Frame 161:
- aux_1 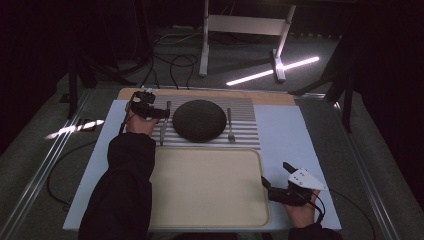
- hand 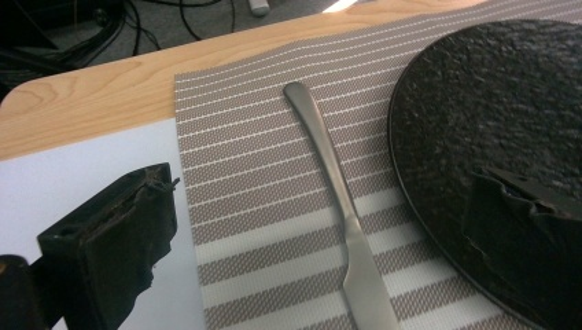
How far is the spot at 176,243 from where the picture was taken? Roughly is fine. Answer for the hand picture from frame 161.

171 mm

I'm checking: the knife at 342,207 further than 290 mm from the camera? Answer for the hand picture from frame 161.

no

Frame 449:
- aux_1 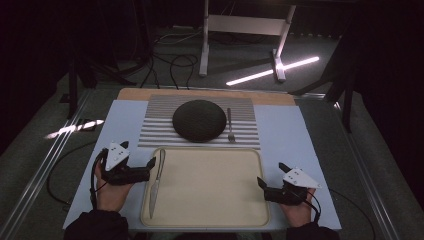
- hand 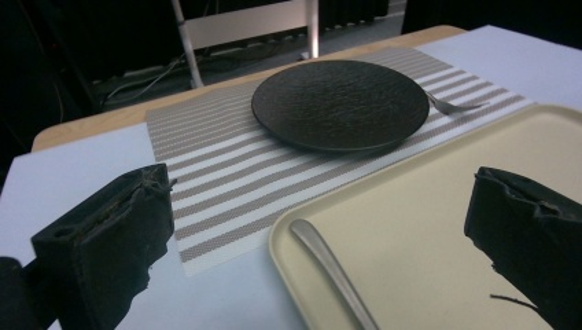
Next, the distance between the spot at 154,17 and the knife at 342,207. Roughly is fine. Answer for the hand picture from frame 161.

1390 mm

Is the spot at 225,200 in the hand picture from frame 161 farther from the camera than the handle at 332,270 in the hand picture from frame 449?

no

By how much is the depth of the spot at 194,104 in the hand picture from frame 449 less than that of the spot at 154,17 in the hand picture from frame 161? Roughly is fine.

832 mm

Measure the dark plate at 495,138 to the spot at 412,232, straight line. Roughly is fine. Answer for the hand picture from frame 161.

82 mm

